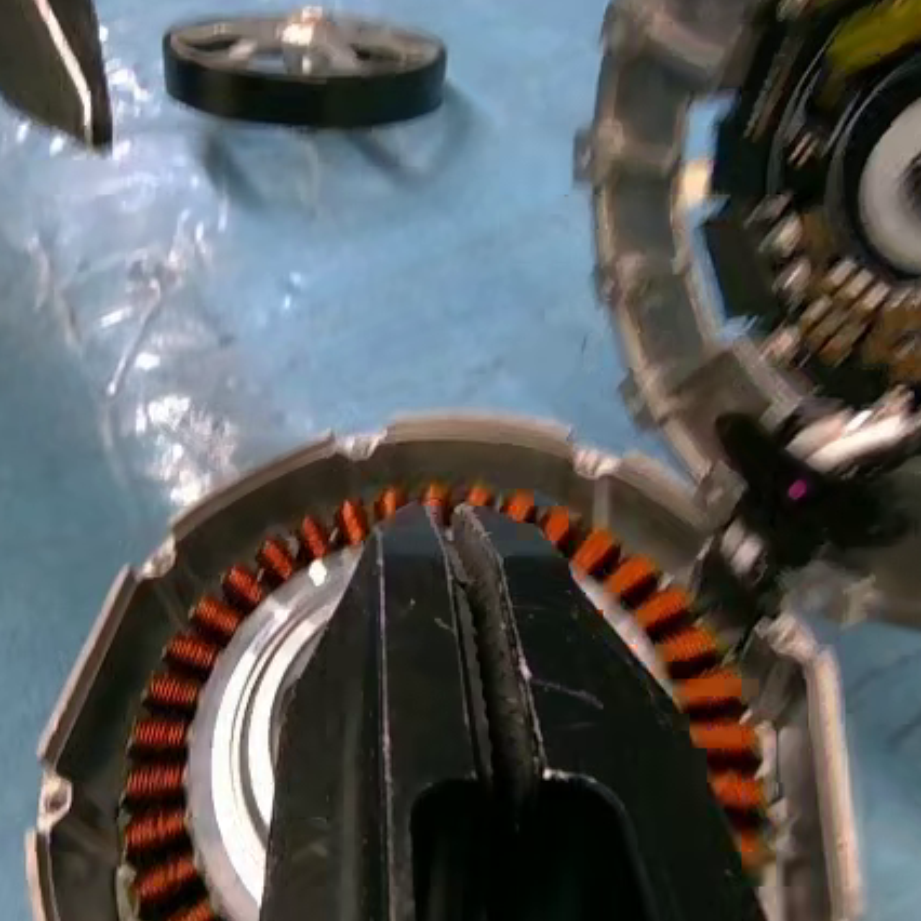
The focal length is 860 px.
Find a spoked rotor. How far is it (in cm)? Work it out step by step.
Location: (303, 72)
Edge pixels: (165, 69), (444, 69)
Apparent size = 444 - 165 = 279 px
Actual size: about 7.8 cm
Depth = focal length * actual size / apparent size = 860 * 7.8 / 279 = 24.0 cm
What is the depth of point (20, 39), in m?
0.116
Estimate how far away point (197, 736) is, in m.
0.105
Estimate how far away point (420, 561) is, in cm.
8.2
